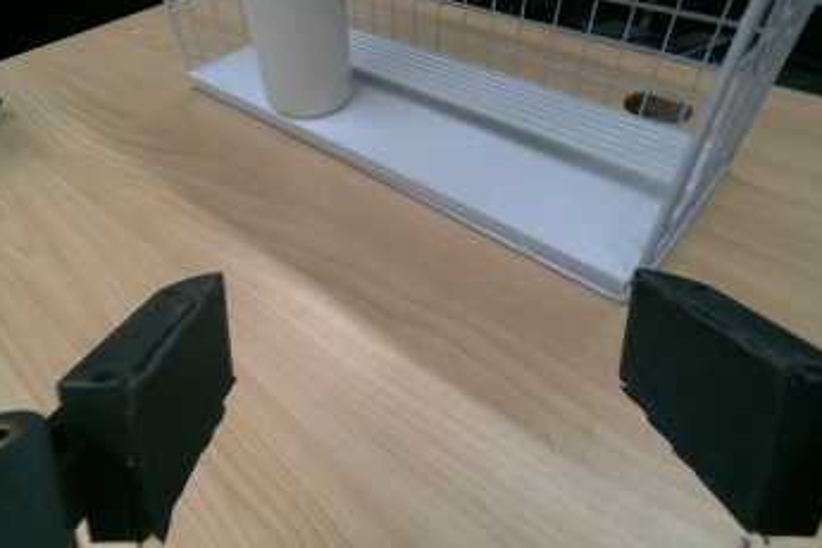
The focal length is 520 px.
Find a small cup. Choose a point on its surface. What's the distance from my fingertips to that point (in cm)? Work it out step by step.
Where the fingertips would meet: pixel (421, 291), depth ≈ 11.2 cm
Small cup: pixel (296, 41), depth ≈ 33.3 cm
Forward = object depth - fingertip depth = 33.3 - 11.2 = 22.1 cm
Right of the fingertips ≈ -6.3 cm
Down from the fingertips ≈ -14.8 cm
Distance = sqrt(forward^2 + right^2 + down^2) = sqrt(22.1^2 + (-6.3)^2 + (-14.8)^2) = 27.3 cm
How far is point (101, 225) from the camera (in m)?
0.330
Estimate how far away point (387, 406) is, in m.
0.234
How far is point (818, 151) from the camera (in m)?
0.352
